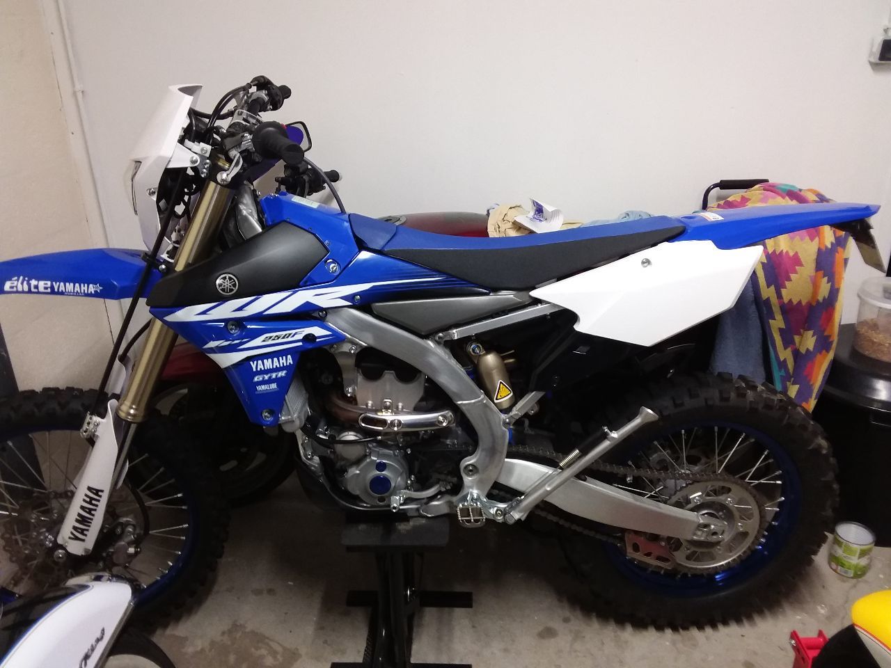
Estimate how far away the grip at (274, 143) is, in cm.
106.7
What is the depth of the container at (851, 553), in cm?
194.2
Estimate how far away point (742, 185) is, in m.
1.849
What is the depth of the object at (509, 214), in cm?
201.2
